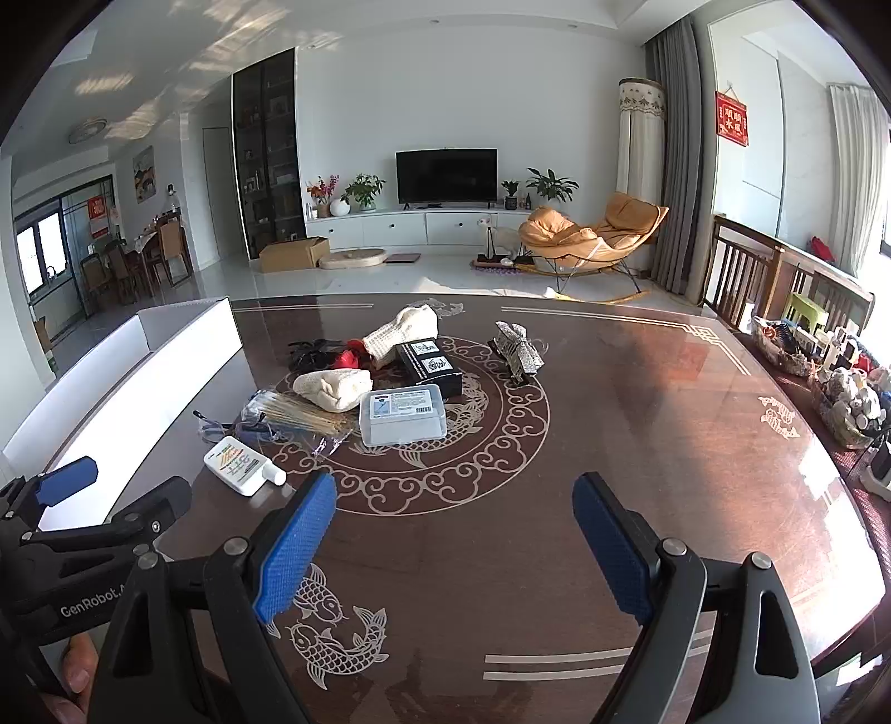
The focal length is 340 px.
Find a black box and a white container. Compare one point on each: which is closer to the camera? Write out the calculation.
Black box: pixel (425, 360), depth ≈ 41.5 cm
White container: pixel (239, 466), depth ≈ 29.8 cm
Depths: 29.8 < 41.5
Closer: white container
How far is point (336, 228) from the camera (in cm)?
275.6
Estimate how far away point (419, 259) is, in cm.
264.2
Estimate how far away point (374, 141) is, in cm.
242.3
